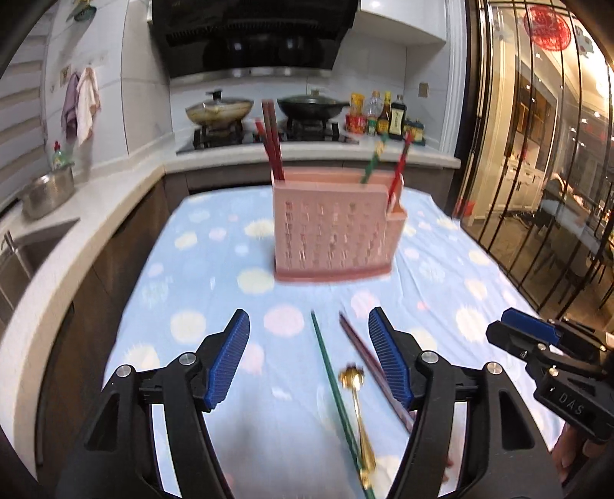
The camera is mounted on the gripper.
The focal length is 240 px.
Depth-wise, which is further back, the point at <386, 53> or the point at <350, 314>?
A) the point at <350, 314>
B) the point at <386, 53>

B

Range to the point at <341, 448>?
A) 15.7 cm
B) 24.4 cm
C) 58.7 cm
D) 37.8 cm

A

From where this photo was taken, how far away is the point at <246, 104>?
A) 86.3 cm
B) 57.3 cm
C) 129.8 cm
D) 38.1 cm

A

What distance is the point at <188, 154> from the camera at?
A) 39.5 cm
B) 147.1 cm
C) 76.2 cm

C

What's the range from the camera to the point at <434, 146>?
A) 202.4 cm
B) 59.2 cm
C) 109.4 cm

C

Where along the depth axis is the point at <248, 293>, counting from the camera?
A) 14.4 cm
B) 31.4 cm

B

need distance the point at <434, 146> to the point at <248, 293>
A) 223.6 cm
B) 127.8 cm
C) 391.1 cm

B

